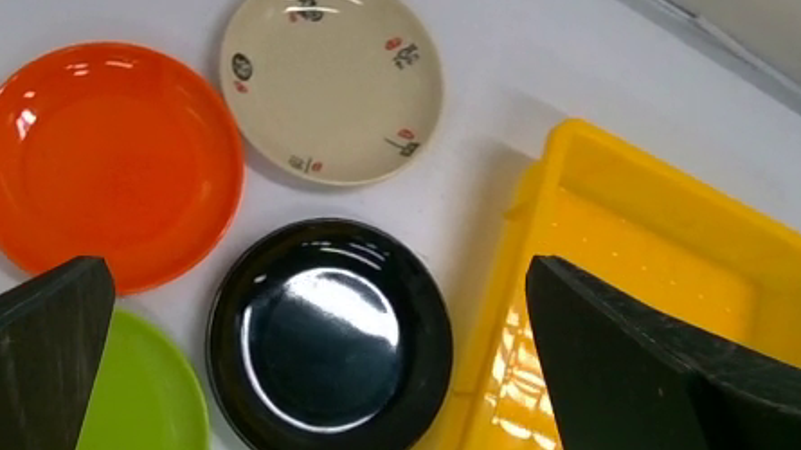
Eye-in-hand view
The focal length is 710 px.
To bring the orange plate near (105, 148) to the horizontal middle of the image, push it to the right.
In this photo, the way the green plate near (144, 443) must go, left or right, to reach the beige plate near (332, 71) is right.
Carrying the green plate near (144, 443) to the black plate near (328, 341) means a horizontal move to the right in the frame.
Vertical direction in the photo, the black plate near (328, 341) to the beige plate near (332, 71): up.
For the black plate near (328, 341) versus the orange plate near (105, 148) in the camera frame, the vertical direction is down.
